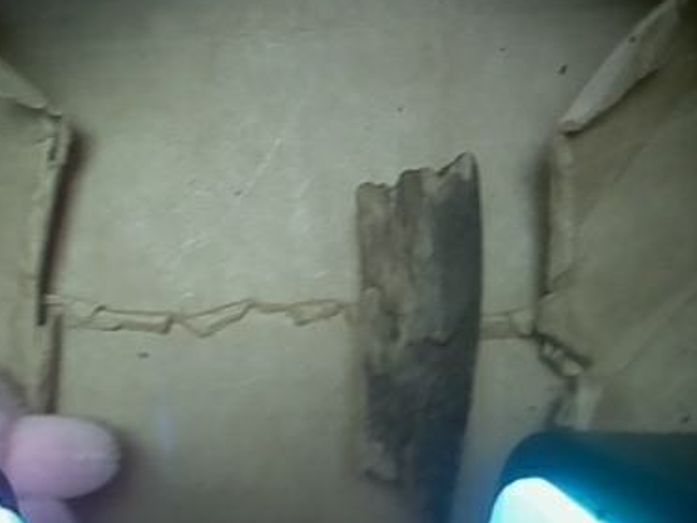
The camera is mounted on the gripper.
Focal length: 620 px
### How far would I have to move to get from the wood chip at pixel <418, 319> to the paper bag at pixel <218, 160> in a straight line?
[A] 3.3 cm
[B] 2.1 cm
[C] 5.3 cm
C

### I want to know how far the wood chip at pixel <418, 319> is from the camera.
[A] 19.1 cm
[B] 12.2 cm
B

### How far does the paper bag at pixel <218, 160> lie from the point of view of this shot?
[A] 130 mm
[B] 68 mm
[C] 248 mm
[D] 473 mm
A

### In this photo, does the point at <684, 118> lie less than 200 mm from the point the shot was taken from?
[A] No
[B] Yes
B

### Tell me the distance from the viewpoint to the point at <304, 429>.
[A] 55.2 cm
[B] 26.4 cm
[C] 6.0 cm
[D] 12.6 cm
D

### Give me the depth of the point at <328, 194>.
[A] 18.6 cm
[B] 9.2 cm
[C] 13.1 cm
C

